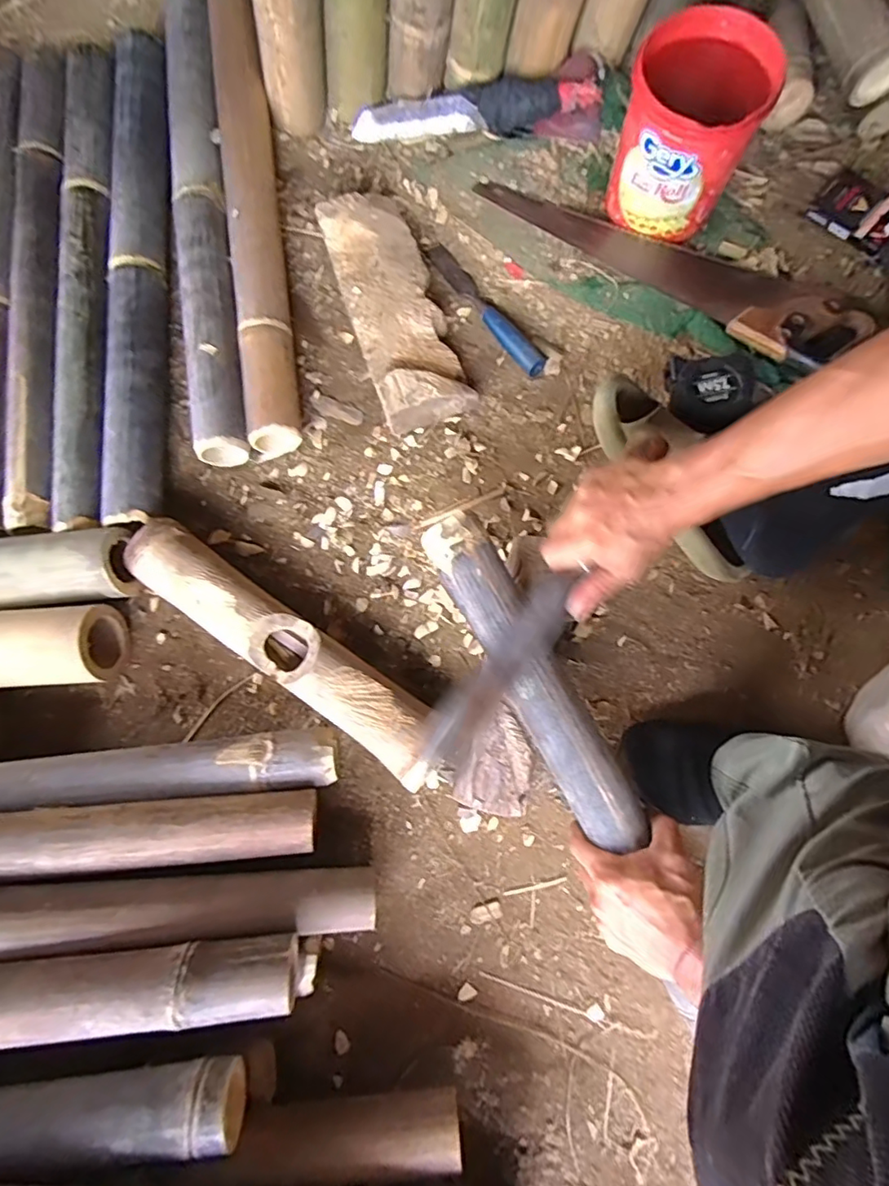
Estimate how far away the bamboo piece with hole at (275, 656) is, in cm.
58.3
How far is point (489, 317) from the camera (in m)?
0.661
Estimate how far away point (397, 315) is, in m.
0.626
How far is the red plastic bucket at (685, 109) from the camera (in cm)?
61.9
